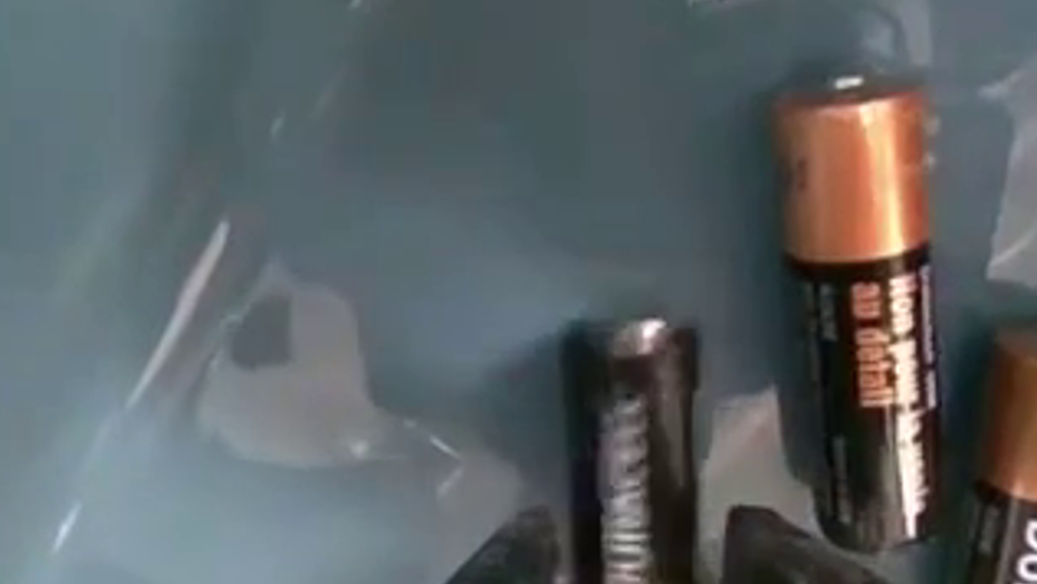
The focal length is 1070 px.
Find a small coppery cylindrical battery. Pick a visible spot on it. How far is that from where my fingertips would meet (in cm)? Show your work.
Where the fingertips would meet: pixel (658, 549), depth ≈ 10.9 cm
Small coppery cylindrical battery: pixel (851, 123), depth ≈ 9.7 cm
Forward = object depth - fingertip depth = 9.7 - 10.9 = -1.2 cm
Right of the fingertips ≈ 1.7 cm
Down from the fingertips ≈ -4.1 cm
Distance = √(forward² + right² + down²) = √((-1.2)² + 1.7² + (-4.1)²) = 4.6 cm
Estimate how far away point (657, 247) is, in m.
0.114
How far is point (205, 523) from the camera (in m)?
0.126
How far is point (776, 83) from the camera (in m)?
0.107
